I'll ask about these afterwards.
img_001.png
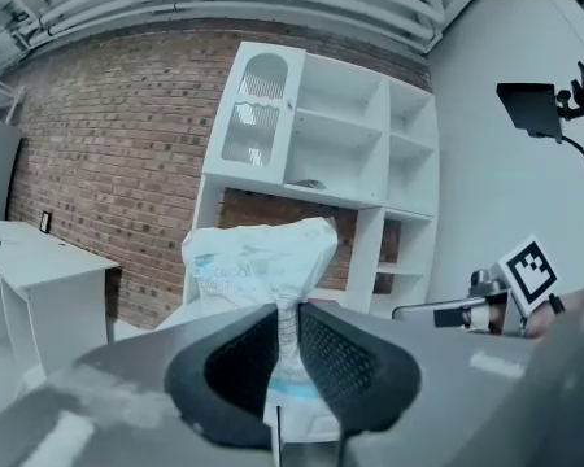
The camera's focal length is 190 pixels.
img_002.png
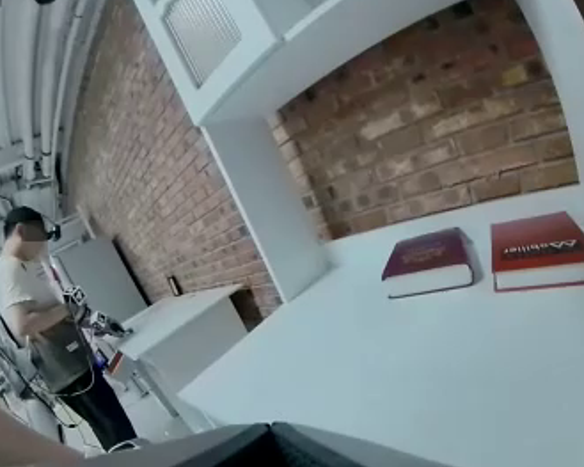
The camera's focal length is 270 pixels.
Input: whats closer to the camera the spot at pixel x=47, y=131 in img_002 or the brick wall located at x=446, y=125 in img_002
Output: The brick wall located at x=446, y=125 in img_002 is closer to the camera.
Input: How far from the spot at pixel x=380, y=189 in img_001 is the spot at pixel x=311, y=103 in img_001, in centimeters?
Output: I'd say 59.9 cm.
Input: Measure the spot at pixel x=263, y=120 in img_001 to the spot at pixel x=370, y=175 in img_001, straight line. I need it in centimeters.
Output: Roughly 51.3 cm.
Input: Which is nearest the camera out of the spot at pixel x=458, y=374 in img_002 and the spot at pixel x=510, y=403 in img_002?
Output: It looks like the spot at pixel x=510, y=403 in img_002 is nearer.
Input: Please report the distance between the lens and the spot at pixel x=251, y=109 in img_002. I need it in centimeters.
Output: The camera is 68.3 cm from the spot at pixel x=251, y=109 in img_002.
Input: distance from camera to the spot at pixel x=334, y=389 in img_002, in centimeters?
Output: Approximately 32.2 cm.
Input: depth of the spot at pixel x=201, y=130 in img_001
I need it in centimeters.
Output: That's 90.9 cm.
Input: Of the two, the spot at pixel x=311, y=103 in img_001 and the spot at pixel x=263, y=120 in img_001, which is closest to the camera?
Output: The spot at pixel x=263, y=120 in img_001 sits closer.
